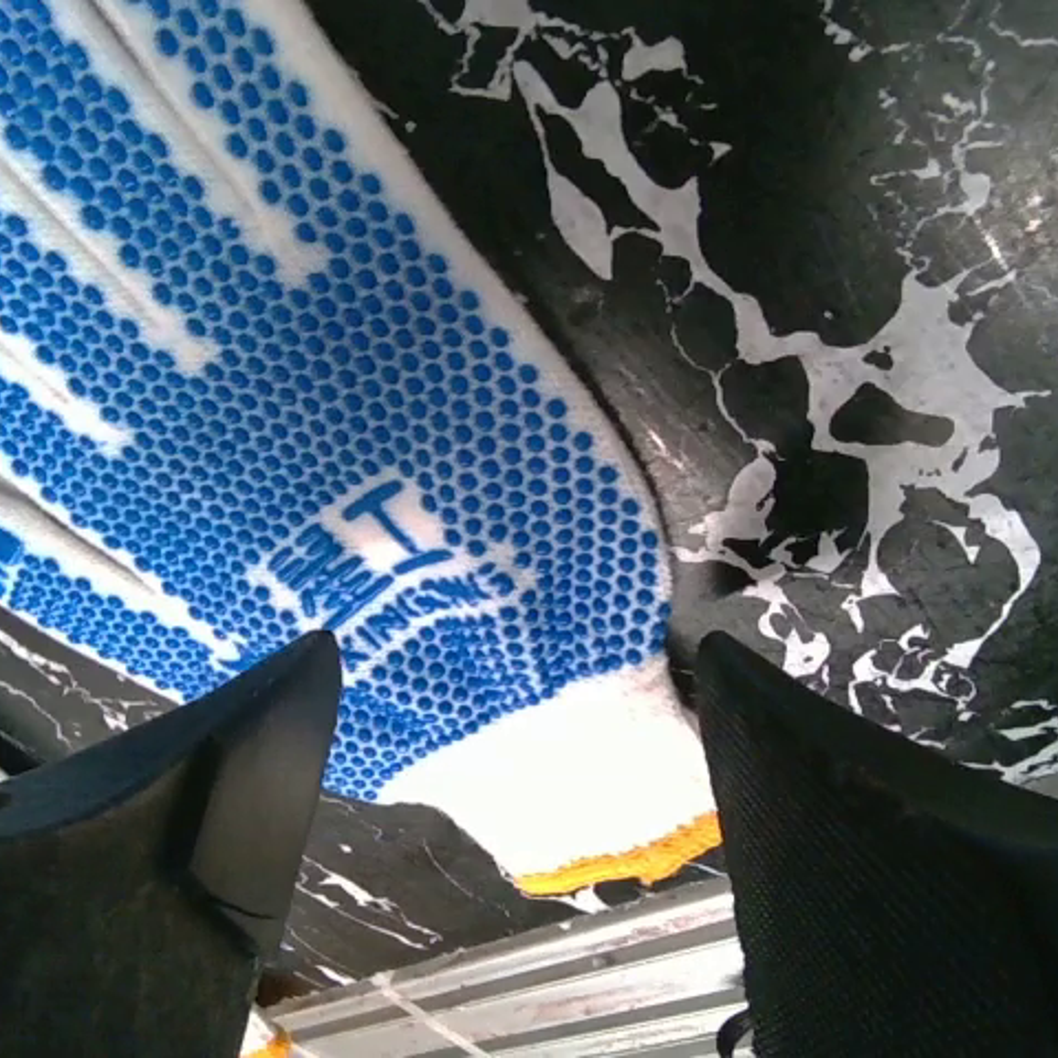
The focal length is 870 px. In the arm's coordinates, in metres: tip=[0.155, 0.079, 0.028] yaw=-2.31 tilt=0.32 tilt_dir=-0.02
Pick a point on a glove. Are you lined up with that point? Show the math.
Glove: at (142, 254)
Spot straight below the gripper: (530, 617)
Error right in the picture ~ -0.061 m
Error up in the picture ~ 0.061 m
Picture right, in the arm's axes = (cos(yaw), sin(yaw)) = (cos(-2.31), sin(-2.31)) = (-0.674, -0.739)
Picture up, in the arm's axes = (-sin(yaw), cos(yaw)) = (0.739, -0.674)
Move = error right * picture right + error up * picture up = -0.061 * (-0.674, -0.739) + 0.061 * (0.739, -0.674) = (0.086, 0.004) m
Goal = tip + move = (0.155, 0.079) + (0.086, 0.004) = (0.241, 0.083) m
Length of the move = sqrt(0.086**2 + 0.004**2) = 0.086 m
Lined up (within 0.02 m)? 0.086 >= 0.02, so no
